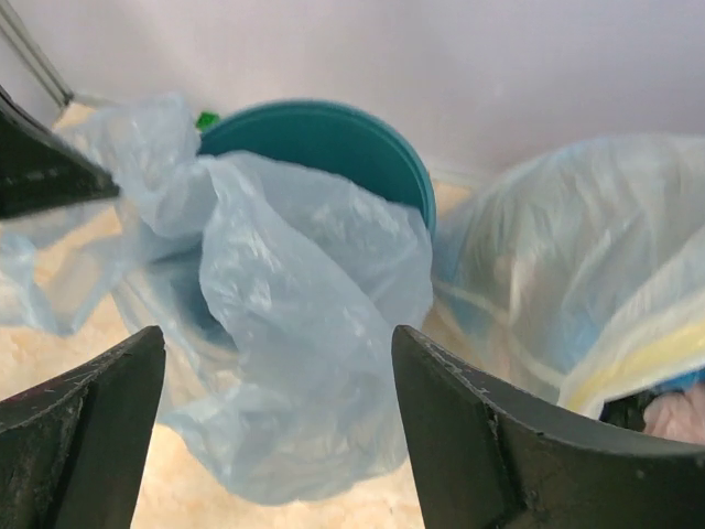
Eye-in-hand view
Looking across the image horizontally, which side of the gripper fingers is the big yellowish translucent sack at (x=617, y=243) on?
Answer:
right
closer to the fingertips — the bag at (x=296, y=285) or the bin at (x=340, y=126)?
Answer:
the bag
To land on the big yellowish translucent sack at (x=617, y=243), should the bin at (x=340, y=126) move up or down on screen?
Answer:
down
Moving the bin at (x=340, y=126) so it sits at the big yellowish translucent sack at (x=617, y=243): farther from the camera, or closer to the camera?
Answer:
closer
